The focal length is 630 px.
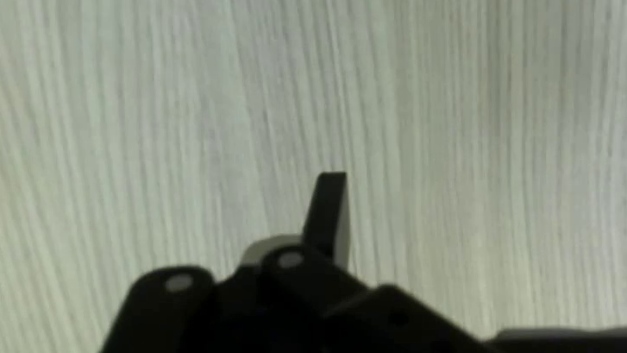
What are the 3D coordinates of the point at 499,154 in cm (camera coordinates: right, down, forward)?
(6.9, -0.8, 22.8)

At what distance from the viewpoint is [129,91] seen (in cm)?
25.5

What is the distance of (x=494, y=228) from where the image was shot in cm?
23.8

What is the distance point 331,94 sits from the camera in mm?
235

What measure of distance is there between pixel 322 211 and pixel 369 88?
0.340 ft

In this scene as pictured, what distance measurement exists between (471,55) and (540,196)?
0.059 m

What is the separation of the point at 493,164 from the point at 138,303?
15.5 centimetres

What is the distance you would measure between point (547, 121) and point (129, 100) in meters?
0.159

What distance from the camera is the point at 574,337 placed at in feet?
0.310

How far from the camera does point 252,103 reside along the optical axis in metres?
0.244

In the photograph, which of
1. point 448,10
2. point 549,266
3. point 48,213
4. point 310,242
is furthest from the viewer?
point 48,213

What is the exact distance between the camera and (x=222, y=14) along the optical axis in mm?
234

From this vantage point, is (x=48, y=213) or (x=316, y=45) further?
(x=48, y=213)

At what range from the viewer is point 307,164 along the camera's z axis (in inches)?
9.74

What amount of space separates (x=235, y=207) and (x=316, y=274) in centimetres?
15.0

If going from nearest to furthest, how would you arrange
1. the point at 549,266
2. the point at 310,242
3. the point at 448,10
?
the point at 310,242
the point at 448,10
the point at 549,266

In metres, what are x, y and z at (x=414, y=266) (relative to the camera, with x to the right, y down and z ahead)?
(0.040, 0.036, 0.251)

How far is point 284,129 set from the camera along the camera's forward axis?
0.803ft

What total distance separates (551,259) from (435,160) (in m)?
0.059

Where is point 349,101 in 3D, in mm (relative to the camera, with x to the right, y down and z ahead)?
(14, -28, 235)

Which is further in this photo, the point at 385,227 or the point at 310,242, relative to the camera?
the point at 385,227

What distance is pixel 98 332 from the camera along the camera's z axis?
297mm

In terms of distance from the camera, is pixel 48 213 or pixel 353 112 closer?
pixel 353 112
